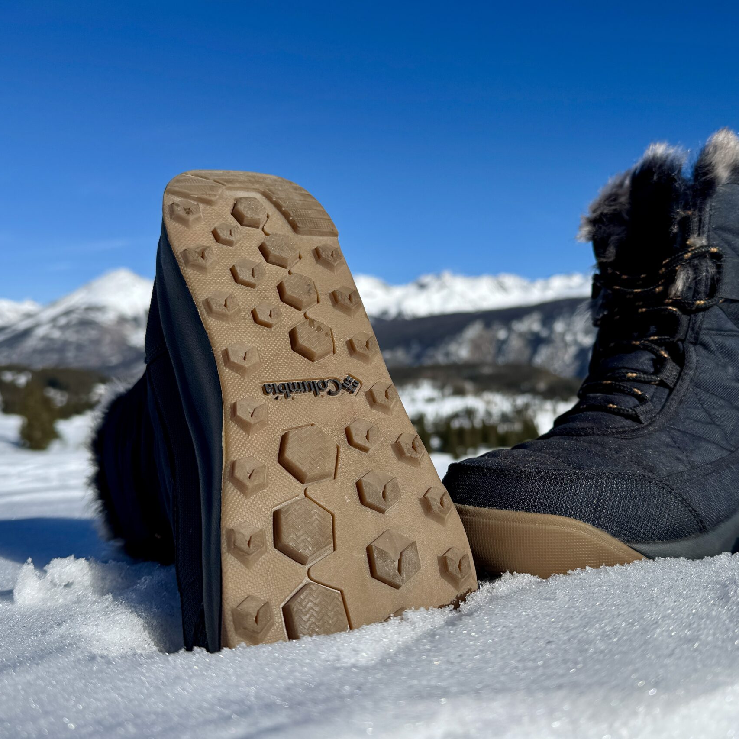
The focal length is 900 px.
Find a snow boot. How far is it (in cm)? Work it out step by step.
Pixel: (272, 430)
Edge pixels: (199, 171), (325, 633)
Apparent span = sqrt((325 - 199)**2 + (633 - 171)**2) = 479 px
Real span ~ 20.7 cm
Depth = focal length * real span / apparent span = 900 * 20.7 / 479 = 38.9 cm
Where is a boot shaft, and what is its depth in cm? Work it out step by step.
Pixel: (689, 289)
Edge pixels: (676, 413), (718, 132)
Apparent span = sqrt((718 - 676)**2 + (413 - 132)**2) = 284 px
Real span ~ 16.4 cm
Depth = focal length * real span / apparent span = 900 * 16.4 / 284 = 52.0 cm
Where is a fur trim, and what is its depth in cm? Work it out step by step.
Pixel: (101, 482)
Edge pixels: (106, 389), (137, 557)
Apparent span = sqrt((137 - 106)**2 + (557 - 389)**2) = 171 px
Real span ~ 10.3 cm
Depth = focal length * real span / apparent span = 900 * 10.3 / 171 = 54.2 cm
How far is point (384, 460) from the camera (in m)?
0.389
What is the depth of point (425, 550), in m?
0.377
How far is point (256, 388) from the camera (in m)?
0.384
